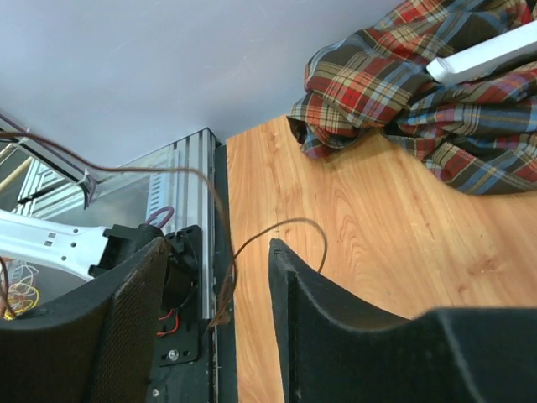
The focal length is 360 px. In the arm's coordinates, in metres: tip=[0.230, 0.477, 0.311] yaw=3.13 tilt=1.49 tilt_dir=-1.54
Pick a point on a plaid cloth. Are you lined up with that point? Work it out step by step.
Plaid cloth: at (494, 130)
Where the gripper would land if it went straight down: (361, 369)
Error right in the image ≈ 0.186 m
Error up in the image ≈ 0.203 m
Image right, in the arm's axes = (cos(yaw), sin(yaw)) = (cos(3.13), sin(3.13)) = (-1.000, 0.012)
Image up, in the arm's axes = (-sin(yaw), cos(yaw)) = (-0.012, -1.000)
Move = error right × image right + error up × image up = 0.186 × (-1.000, 0.012) + 0.203 × (-0.012, -1.000) = (-0.188, -0.201) m
Target = tip + move = (0.230, 0.477) + (-0.188, -0.201) = (0.042, 0.276) m
Distance to move = √((-0.188)² + (-0.201)²) = 0.275 m
Lined up (within 0.02 m)? 0.275 ≥ 0.02, so no
